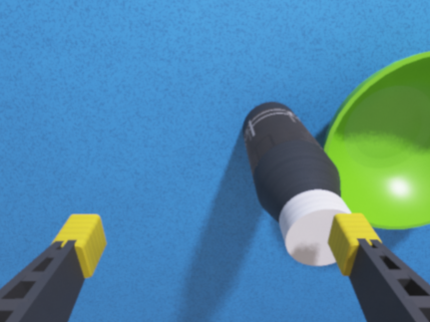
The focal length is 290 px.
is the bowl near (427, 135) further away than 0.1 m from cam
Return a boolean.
true
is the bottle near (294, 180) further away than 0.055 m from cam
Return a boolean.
true
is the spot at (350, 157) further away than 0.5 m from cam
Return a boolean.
false
